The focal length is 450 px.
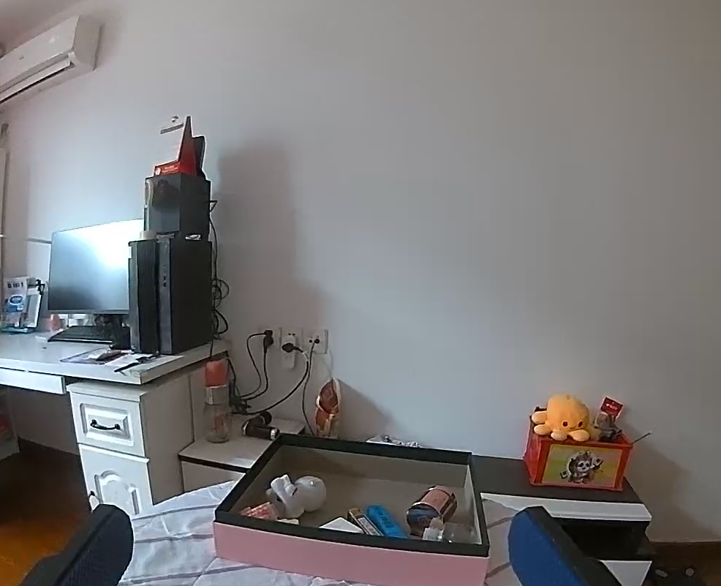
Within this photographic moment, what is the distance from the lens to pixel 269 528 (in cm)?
38.8

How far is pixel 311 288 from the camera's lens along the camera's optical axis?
5.103 ft

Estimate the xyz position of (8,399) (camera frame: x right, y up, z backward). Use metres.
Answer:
(-1.929, -0.494, -1.875)

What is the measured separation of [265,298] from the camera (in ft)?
5.207

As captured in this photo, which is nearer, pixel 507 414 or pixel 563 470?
pixel 563 470

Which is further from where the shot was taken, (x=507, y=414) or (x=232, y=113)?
(x=232, y=113)

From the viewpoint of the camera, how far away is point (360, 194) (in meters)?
1.523

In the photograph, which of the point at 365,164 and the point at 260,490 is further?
the point at 365,164

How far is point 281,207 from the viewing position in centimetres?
157.4

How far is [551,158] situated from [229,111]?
3.862 feet

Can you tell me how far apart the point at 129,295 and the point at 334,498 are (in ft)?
3.526

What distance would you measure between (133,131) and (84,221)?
46.2 cm

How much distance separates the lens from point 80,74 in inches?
69.06

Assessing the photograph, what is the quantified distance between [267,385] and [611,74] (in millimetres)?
1753

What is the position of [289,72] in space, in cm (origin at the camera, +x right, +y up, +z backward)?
(-24.6, 85.7, -156.8)

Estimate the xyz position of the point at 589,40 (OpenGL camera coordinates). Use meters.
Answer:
(0.873, 1.003, -1.365)

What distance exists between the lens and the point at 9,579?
939 millimetres

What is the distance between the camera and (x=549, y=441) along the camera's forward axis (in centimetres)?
121.2

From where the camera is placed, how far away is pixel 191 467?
49.03 inches

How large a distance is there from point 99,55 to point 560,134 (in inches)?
80.88

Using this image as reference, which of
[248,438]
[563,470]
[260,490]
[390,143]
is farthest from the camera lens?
[390,143]

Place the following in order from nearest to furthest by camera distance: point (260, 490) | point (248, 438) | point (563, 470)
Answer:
point (260, 490)
point (563, 470)
point (248, 438)

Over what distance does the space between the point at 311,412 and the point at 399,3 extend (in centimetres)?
160.1
